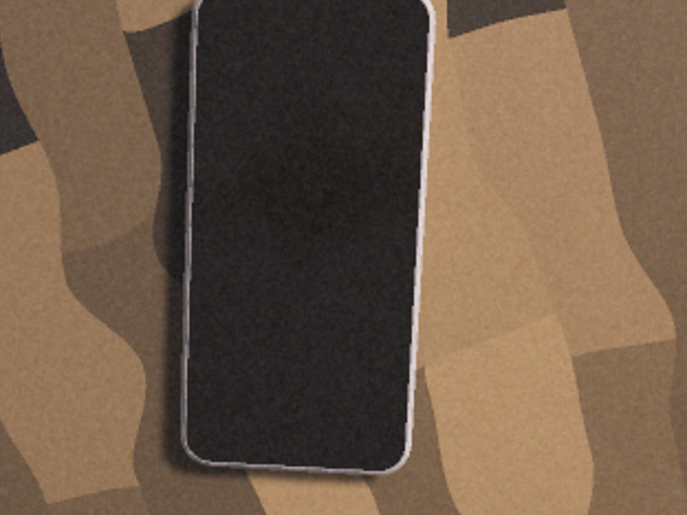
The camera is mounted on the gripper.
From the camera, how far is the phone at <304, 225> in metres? About 0.339 metres.
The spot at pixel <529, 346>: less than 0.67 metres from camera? Yes.
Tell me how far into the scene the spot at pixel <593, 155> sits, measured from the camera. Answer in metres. About 0.347 metres.
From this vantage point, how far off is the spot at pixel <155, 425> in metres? About 0.355 metres.
